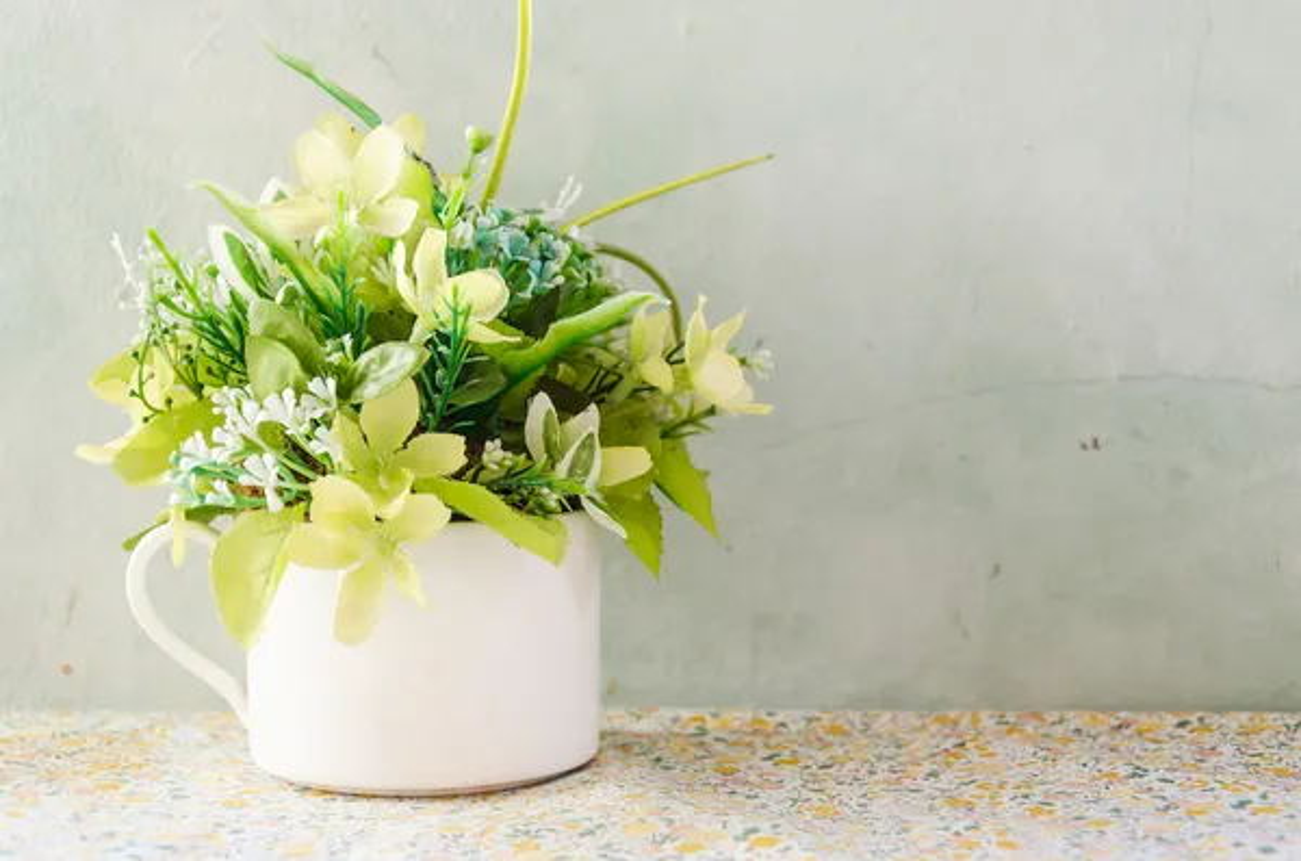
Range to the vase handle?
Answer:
57.1 centimeters
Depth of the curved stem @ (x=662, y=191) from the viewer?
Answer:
58.8 centimeters
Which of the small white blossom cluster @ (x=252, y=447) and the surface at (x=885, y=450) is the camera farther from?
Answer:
the surface at (x=885, y=450)
